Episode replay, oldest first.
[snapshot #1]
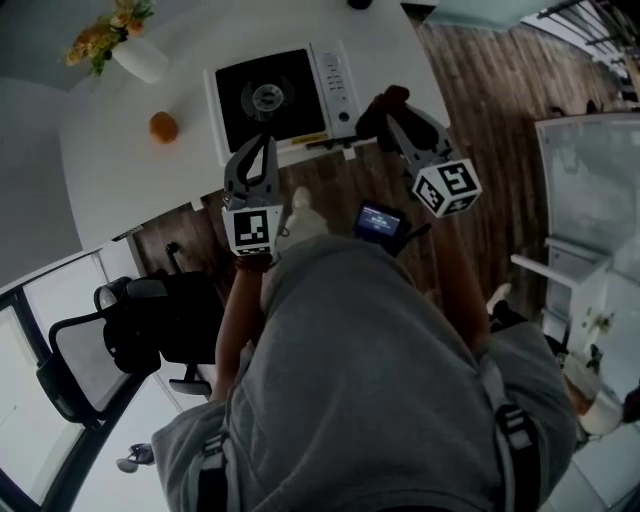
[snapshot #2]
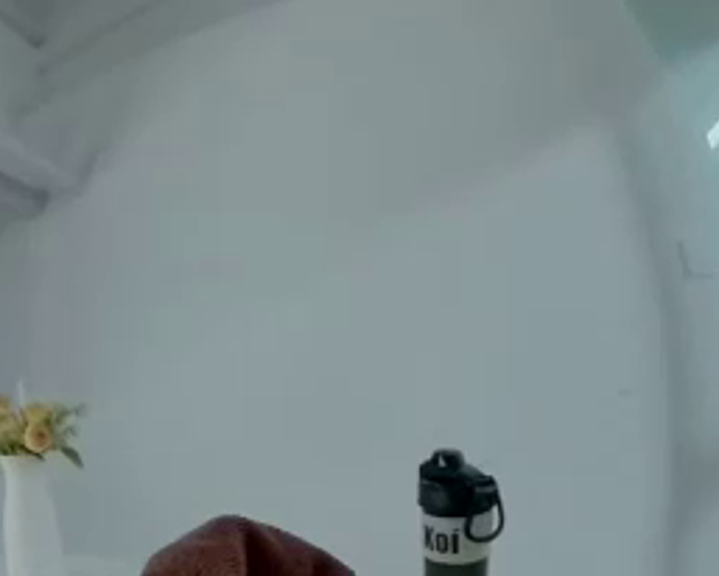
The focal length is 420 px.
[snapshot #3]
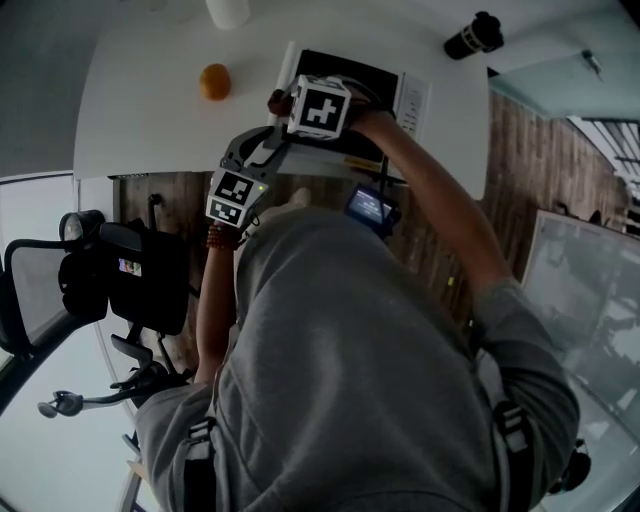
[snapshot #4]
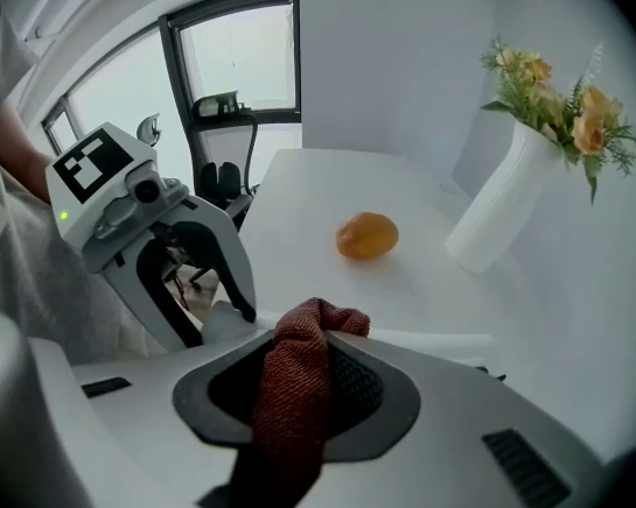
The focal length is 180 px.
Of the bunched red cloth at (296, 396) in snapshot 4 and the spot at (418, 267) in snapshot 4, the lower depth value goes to the bunched red cloth at (296, 396) in snapshot 4.
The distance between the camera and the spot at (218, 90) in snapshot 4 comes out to 87.6 cm.
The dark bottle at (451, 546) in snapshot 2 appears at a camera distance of 41.8 cm.
